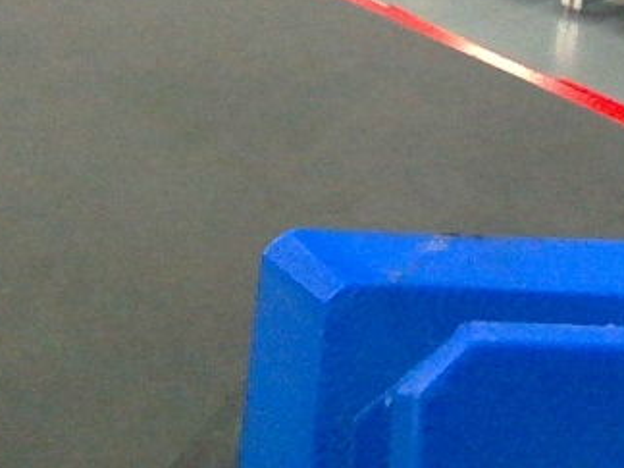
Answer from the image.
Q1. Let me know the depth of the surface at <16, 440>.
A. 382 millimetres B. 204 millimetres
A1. A.

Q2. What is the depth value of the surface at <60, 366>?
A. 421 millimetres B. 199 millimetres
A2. A.

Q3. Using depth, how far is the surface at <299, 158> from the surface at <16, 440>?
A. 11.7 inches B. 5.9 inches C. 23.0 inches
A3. A.

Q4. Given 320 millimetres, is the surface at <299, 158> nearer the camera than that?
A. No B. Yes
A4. A.

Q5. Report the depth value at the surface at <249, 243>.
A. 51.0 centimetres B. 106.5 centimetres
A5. A.

